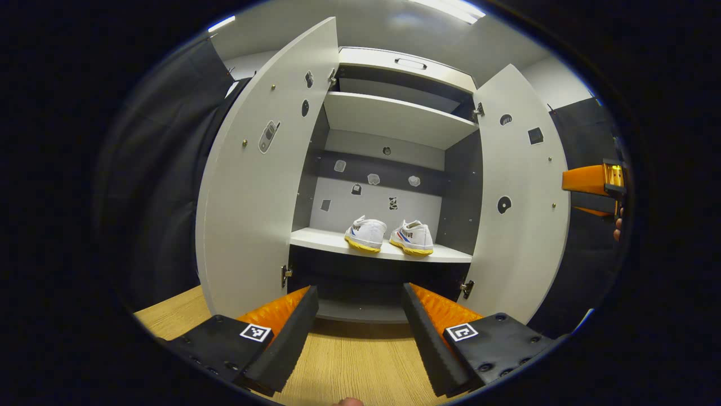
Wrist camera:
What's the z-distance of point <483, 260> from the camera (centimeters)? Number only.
37.1
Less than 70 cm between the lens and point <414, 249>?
Yes.
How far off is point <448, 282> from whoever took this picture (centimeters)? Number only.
50.2
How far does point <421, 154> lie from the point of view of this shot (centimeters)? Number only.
71.7
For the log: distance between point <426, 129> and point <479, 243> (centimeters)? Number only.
48.0
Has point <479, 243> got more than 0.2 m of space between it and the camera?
Yes.
